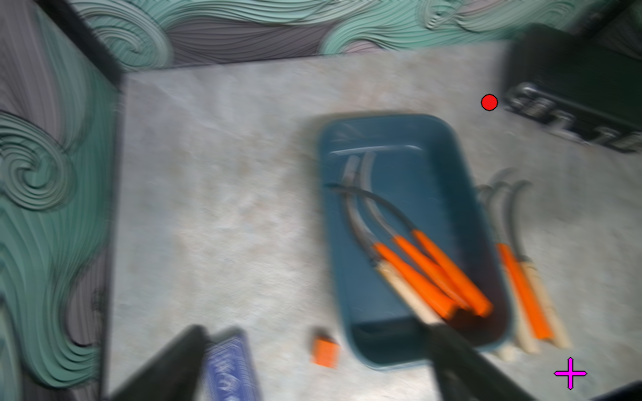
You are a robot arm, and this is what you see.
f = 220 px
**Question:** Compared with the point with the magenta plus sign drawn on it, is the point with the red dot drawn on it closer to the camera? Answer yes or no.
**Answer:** No.

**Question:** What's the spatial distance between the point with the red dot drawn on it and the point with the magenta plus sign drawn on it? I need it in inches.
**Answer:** 19.3 in.

